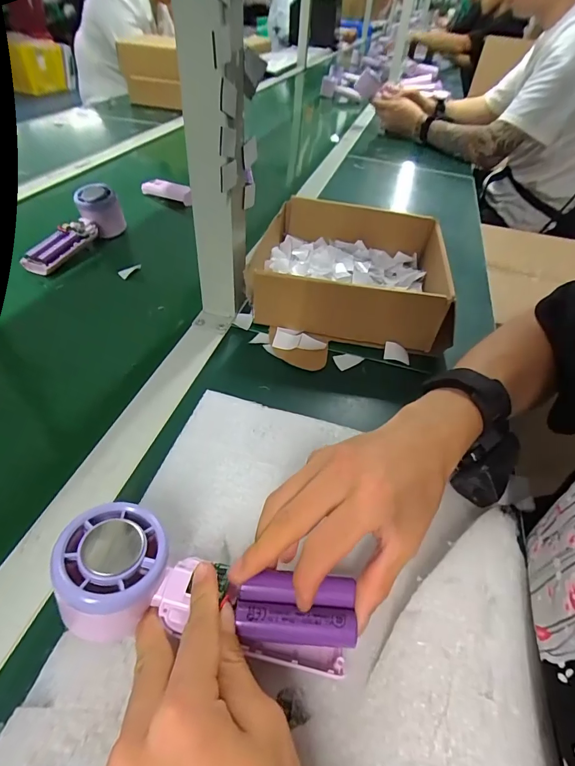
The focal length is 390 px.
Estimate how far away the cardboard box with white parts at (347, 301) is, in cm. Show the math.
Edges: (247, 263), (455, 292)
Physical size ≈ 26.0 cm
Apparent size = √((455 − 247)² + (292 − 263)²) = 210 px
Distance = focal length × physical size ÷ apparent size = 390 × 26.0 ÷ 210 = 48.3 cm
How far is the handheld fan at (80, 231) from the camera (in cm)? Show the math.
Edges: (19, 261), (120, 204)
Physical size ≈ 15.7 cm
Apparent size = √((120 − 19)² + (261 − 204)²) = 116 px
Distance = focal length × physical size ÷ apparent size = 390 × 15.7 ÷ 116 = 52.8 cm
